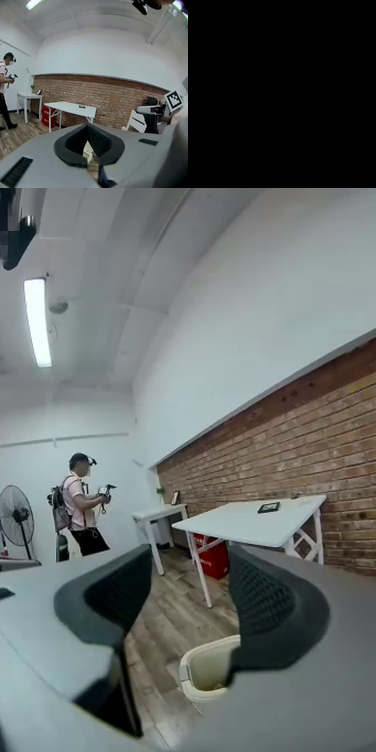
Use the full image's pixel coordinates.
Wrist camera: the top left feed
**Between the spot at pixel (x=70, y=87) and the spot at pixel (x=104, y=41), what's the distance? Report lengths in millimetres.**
I get 1421 mm.

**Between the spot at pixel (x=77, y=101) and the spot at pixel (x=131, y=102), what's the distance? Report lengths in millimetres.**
I get 1183 mm.

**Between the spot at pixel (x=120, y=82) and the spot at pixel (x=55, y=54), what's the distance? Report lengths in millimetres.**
I get 1874 mm.

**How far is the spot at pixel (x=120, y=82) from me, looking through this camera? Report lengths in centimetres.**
Roughly 121.8 cm.

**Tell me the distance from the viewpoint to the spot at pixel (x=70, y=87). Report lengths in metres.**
1.303 m.

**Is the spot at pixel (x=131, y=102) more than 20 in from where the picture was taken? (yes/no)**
yes

